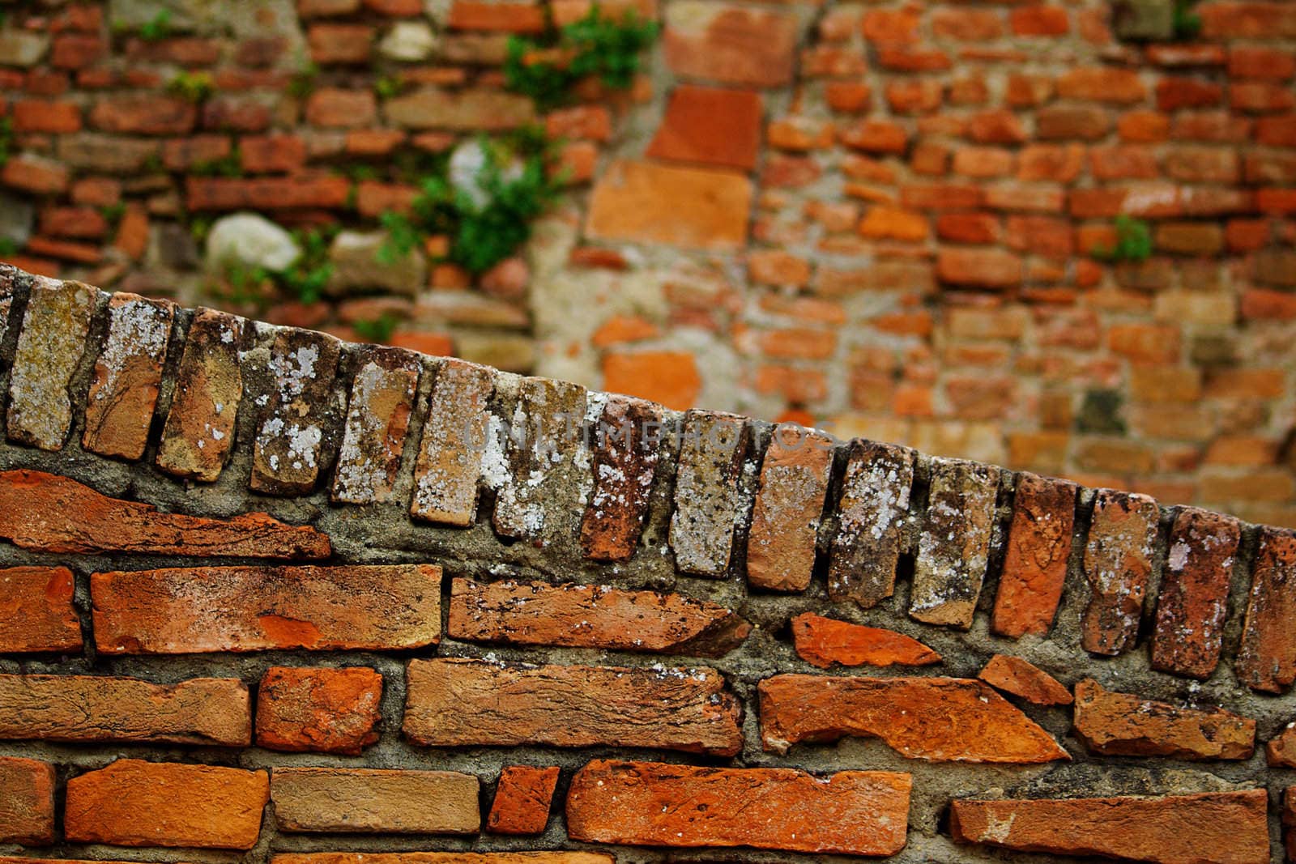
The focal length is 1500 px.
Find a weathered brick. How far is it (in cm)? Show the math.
Pixel: (267, 608)
Opposite edges: (96, 613), (438, 605)
Span in pixels = √((438 - 96)² + (613 - 605)²) = 342 px
Physical span ≈ 25.8 cm
Depth = focal length · physical span / span in pixels = 1500 · 25.8 / 342 = 113.2 cm
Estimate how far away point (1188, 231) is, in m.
2.281
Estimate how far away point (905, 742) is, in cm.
115.7
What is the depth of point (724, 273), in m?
2.257
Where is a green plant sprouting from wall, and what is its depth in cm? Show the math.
Pixel: (479, 206)
Opposite edges: (380, 261), (547, 168)
Span in pixels = √((547 - 380)² + (261 - 168)²) = 191 px
Physical span ≈ 28.4 cm
Depth = focal length · physical span / span in pixels = 1500 · 28.4 / 191 = 223.0 cm
